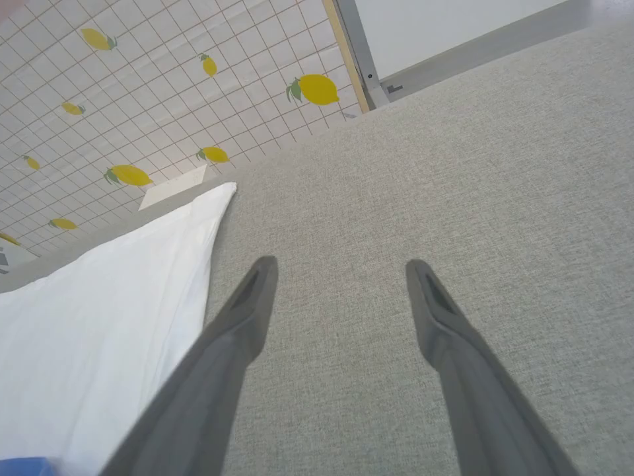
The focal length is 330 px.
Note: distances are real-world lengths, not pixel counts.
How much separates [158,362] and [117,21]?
73.0 cm

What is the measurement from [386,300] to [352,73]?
2.271 feet

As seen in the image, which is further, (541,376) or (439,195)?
(439,195)

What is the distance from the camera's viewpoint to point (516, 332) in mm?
152

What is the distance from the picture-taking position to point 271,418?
17.6 centimetres

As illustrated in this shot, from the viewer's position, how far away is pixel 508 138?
0.230 metres

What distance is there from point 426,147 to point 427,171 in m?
0.030

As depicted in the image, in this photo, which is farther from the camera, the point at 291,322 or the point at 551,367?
the point at 291,322

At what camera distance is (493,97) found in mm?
269

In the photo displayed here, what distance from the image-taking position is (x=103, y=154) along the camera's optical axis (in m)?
0.874

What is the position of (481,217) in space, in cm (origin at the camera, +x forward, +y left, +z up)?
(19.7, -10.2, 1.3)

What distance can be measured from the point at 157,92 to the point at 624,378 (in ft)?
2.941

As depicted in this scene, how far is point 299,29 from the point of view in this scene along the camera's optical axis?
671 mm

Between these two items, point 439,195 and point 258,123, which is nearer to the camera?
point 439,195

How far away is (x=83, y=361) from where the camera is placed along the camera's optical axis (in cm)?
26.6

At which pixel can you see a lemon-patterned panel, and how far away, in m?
(105, 99), 0.767 m

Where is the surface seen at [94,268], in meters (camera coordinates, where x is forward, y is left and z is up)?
(0.356, 0.238, -0.032)

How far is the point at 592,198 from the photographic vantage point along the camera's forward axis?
177 mm

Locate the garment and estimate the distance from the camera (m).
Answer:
(86, 317), 0.303 m
